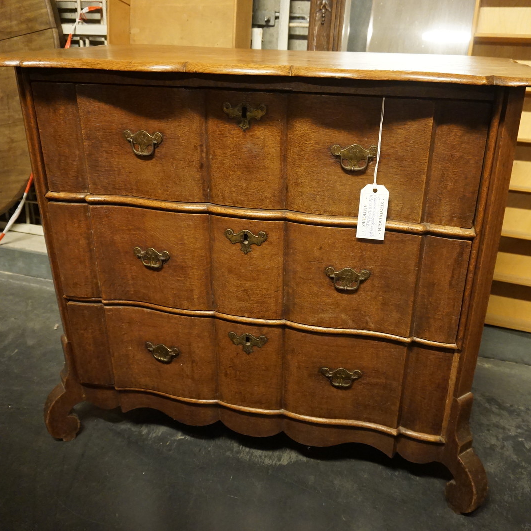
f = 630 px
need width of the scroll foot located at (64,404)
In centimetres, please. 8.0 centimetres
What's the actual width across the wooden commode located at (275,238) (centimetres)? 82.8 centimetres
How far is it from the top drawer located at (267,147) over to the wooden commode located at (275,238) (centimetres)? 15.8 centimetres
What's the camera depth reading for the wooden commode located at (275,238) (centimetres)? 110.7 centimetres
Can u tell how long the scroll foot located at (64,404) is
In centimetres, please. 20.0 centimetres
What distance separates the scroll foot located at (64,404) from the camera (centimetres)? 133.8 centimetres
